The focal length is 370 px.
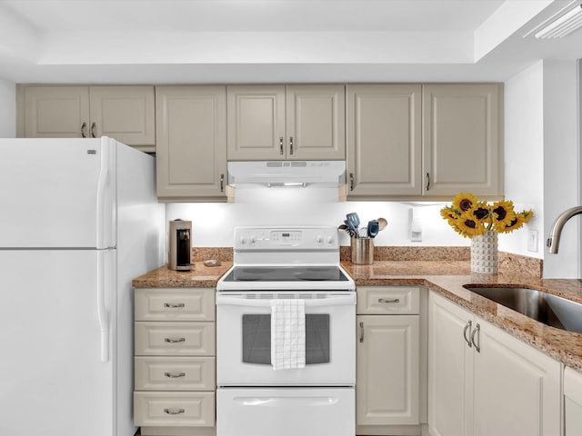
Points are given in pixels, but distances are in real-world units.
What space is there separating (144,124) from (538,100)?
2.41m

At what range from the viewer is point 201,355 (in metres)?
2.06

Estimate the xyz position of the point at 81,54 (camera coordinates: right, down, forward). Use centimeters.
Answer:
(-122, -95, 213)

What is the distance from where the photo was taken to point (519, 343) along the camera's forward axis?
1.21 m

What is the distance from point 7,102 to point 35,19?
640 millimetres

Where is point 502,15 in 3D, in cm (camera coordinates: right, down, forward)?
(107, -102, 185)

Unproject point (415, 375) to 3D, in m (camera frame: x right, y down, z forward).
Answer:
(0.70, 0.89, 2.06)

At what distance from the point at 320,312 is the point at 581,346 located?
3.93 feet

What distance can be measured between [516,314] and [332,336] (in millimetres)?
954

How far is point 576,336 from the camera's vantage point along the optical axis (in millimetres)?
1117

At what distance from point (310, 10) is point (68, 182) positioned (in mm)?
1518

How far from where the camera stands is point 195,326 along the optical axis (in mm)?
2068

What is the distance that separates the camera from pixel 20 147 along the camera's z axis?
183 cm

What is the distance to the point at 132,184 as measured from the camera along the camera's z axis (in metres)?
2.12

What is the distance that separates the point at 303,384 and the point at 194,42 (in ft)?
6.69

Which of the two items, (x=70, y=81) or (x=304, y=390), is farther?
(x=70, y=81)

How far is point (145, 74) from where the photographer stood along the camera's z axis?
7.42ft

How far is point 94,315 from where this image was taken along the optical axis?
186 cm

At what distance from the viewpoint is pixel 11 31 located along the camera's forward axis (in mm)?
1955

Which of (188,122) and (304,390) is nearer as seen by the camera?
(304,390)
